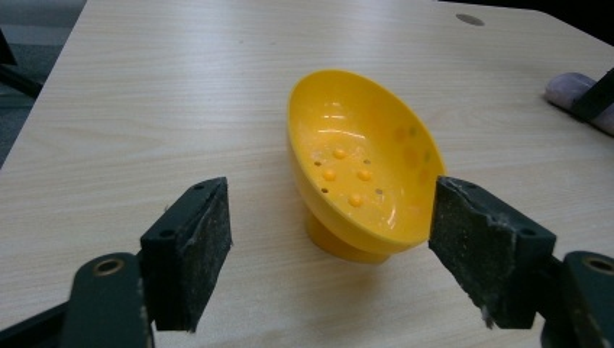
Please tell me the depth of the dish at <358, 167> as seen from the camera. Give it in millimetres.
around 191 millimetres

From where this photo was taken, how far away is the spot at <193, 215> (millimetres)?
around 74 millimetres

What's the additional depth of the spot at <584, 36> compared with the spot at <455, 193> (millimetres)?
around 492 millimetres

What's the camera's distance to the soap at <568, 87> (millimetres)?
around 334 millimetres

What is the direct line distance between the dish at <358, 167> and the soap at <568, 87> (millimetres)?
around 300 millimetres

Quick one: depth of the spot at <323, 271> (millimetres)?
around 166 millimetres

